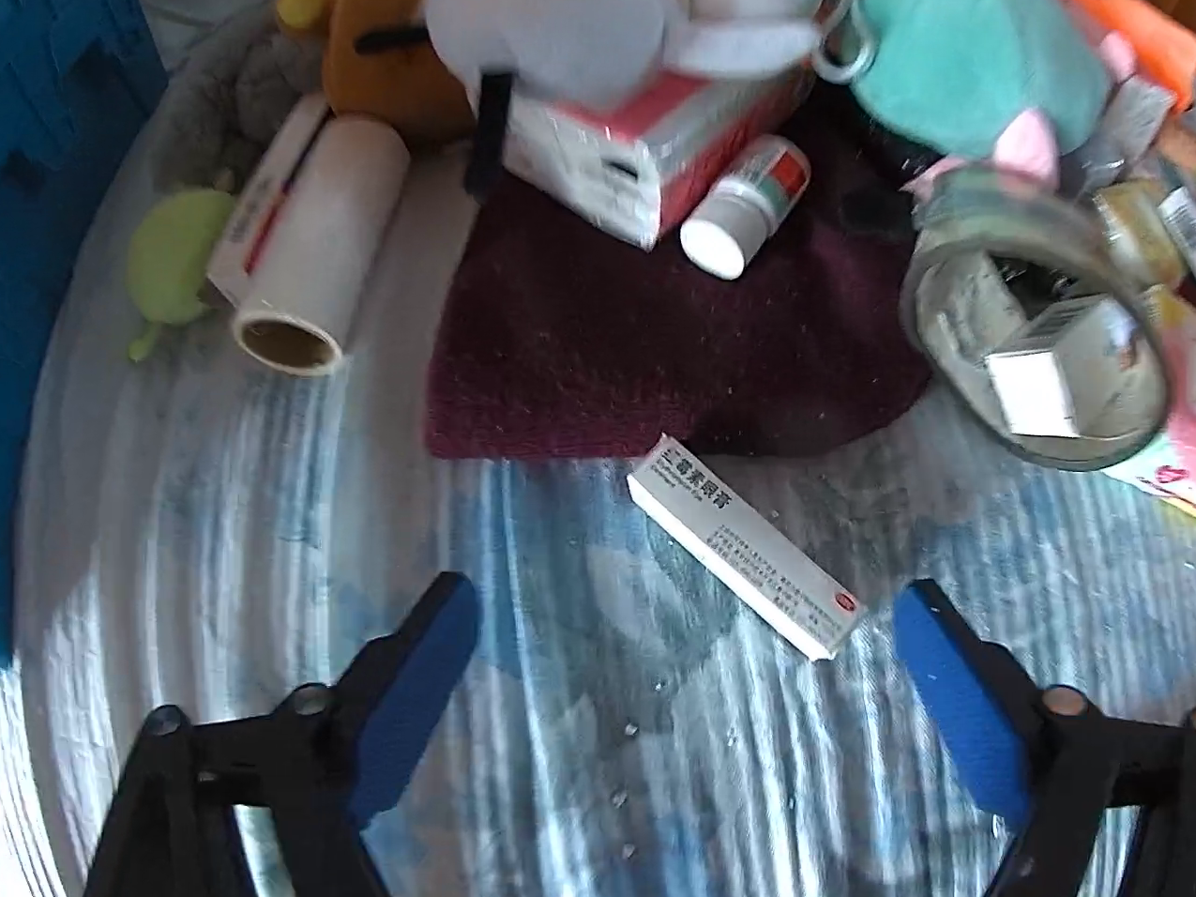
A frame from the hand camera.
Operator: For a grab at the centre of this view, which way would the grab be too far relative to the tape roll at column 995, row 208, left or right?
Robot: left
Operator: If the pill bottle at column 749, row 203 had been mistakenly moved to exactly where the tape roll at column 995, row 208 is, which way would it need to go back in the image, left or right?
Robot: left
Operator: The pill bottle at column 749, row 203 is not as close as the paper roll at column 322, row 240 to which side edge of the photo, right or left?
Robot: left
